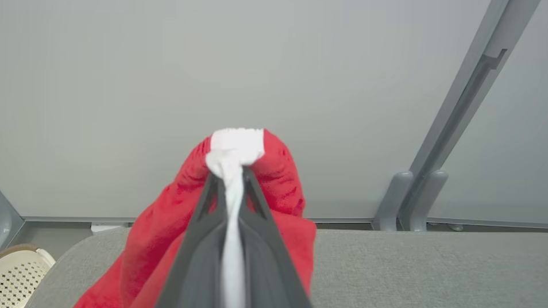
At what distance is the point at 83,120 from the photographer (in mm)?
511

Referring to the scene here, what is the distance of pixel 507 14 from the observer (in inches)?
16.99

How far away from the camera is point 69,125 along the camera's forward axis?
515mm

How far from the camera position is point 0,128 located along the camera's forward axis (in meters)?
0.512

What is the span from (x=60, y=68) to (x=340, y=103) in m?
0.495

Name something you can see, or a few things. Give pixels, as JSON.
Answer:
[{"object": "garment", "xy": [281, 189]}]

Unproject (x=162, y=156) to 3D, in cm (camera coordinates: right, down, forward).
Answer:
(-23.6, 0.4, 57.3)

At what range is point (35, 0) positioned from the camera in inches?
14.55

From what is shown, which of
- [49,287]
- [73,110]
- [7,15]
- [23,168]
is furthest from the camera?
[23,168]

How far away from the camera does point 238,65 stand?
45.7cm

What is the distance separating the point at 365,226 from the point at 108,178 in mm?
639

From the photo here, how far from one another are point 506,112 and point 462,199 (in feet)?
0.768

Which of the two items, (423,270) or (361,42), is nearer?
(423,270)

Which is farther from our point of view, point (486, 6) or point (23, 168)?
point (23, 168)

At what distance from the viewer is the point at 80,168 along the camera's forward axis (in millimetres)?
591

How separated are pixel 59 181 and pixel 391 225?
2.677 feet

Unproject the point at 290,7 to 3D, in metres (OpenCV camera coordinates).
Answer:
(0.024, -0.210, 0.408)

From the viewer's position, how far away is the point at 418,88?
0.500 m
